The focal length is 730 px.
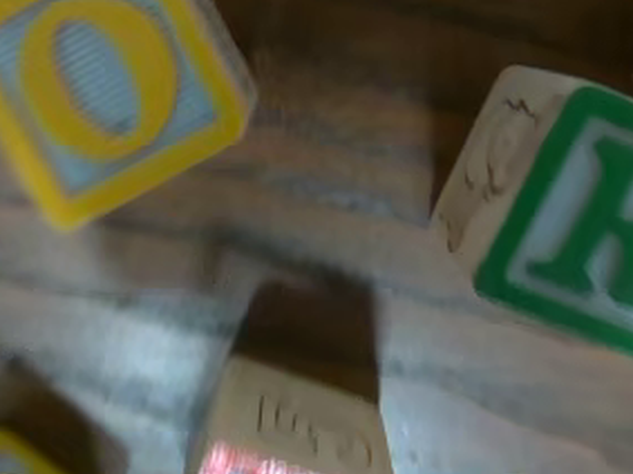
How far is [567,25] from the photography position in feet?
0.38

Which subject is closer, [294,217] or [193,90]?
[193,90]

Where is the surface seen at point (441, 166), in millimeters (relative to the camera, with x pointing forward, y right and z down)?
(123, 20, -12)

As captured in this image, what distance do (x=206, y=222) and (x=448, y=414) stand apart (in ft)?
0.19

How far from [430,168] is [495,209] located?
0.086ft

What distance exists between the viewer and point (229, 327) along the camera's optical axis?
12.9 cm

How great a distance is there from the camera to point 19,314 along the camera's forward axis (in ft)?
0.42

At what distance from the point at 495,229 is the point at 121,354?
0.235ft

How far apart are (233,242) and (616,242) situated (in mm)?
60

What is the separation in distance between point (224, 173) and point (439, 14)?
0.138ft

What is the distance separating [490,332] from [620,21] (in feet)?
0.18

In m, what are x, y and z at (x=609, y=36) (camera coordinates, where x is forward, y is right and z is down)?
(0.118, 0.045, -0.031)

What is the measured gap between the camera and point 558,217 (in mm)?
94

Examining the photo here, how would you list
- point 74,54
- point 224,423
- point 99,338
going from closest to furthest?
point 74,54
point 224,423
point 99,338

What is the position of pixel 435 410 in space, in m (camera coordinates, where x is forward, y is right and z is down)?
(0.136, 0.022, 0.032)

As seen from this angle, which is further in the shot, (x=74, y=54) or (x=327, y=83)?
(x=327, y=83)

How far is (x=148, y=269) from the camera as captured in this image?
0.413ft

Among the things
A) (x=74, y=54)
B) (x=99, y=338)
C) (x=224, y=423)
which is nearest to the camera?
(x=74, y=54)

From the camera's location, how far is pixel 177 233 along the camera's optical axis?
0.12 meters

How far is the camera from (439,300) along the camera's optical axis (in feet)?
0.42

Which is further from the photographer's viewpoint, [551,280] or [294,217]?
[294,217]

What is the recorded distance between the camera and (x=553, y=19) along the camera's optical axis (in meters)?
0.12

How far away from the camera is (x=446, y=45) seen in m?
0.12
